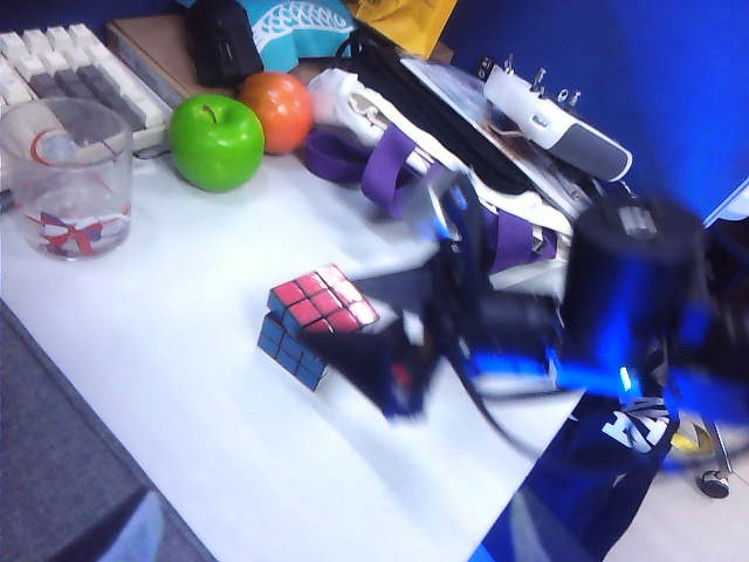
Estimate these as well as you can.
Q: Edge to edge, how wide is the green apple?
A: Approximately 7.7 centimetres
Q: The green apple — depth?
A: Approximately 44.0 centimetres
